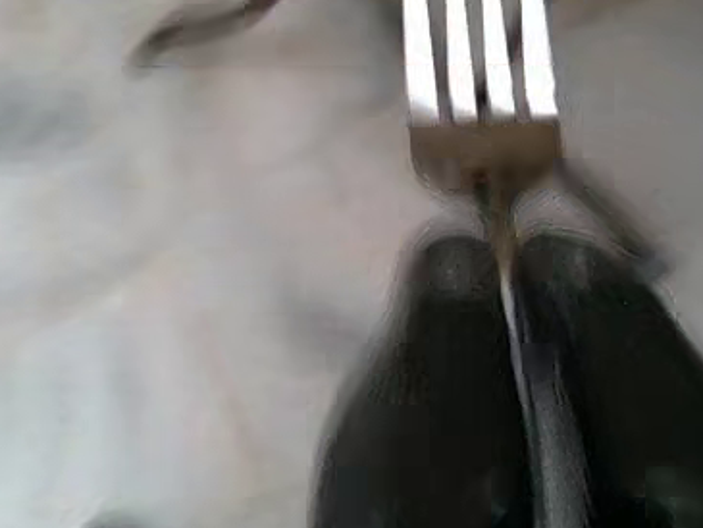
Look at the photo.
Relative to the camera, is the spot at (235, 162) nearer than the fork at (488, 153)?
Nope.
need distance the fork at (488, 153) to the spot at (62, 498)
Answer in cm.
72.7 cm.
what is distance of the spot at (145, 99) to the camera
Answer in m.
0.924 m.
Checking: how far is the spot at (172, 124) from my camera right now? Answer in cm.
90.4 cm.
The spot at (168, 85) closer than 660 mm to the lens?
Nope.
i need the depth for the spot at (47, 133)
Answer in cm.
93.3 cm.
